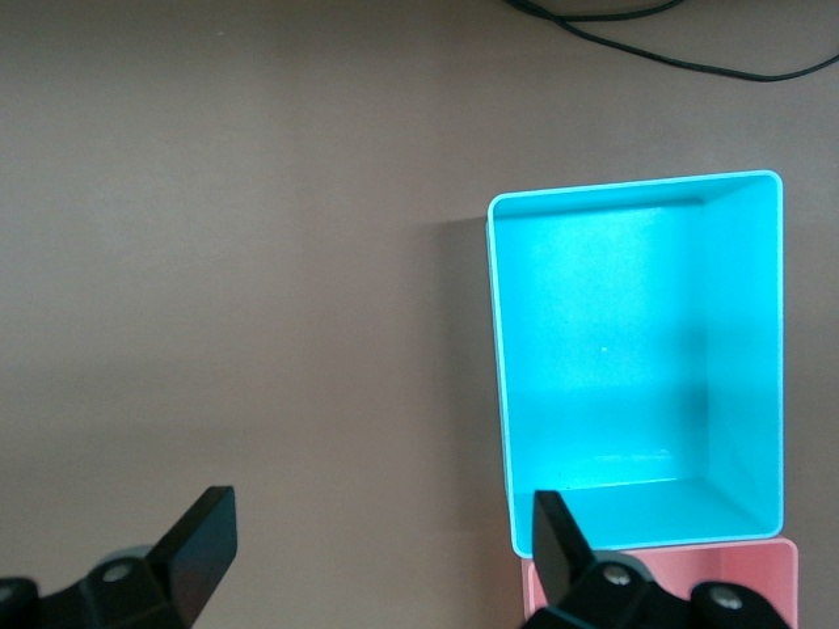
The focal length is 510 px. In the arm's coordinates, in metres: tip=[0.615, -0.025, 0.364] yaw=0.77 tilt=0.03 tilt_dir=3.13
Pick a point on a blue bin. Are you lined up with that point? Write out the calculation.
Blue bin: at (639, 288)
Where the gripper would land: (416, 340)
Error right in the picture: about 0.230 m
Error up in the picture: about 0.052 m
Picture right, in the arm's axes = (cos(yaw), sin(yaw)) = (cos(0.77), sin(0.77)) = (0.718, 0.696)
Picture up, in the arm's axes = (-sin(yaw), cos(yaw)) = (-0.696, 0.718)
Move = error right * picture right + error up * picture up = 0.230 * (0.718, 0.696) + 0.052 * (-0.696, 0.718) = (0.129, 0.197) m
Goal = tip + move = (0.615, -0.025) + (0.129, 0.197) = (0.744, 0.172) m
Length of the move = sqrt(0.129^2 + 0.197^2) = 0.235 m
Lined up (within 0.02 m)? 0.235 >= 0.02, so no
